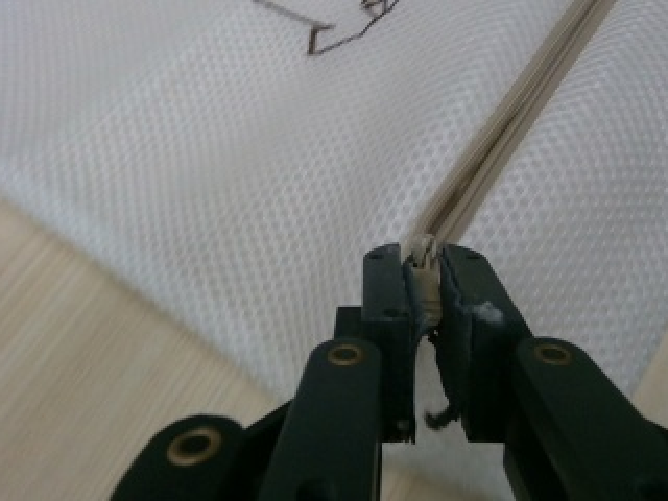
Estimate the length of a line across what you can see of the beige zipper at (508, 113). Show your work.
Actual span ≈ 1.3 cm
Edge pixels: (498, 107), (528, 126)
Apparent span = √((528 - 498)² + (126 - 107)²) = 36 px
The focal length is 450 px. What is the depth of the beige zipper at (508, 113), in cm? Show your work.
Depth = focal length × actual span / apparent span = 450 × 1.3 / 36 = 16.2 cm
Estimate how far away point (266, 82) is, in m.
0.187
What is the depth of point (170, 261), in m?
0.157
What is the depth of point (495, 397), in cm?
7.7
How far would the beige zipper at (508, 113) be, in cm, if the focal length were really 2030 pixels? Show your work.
Depth = focal length × actual span / apparent span = 2030 × 1.3 / 36 = 73.3 cm
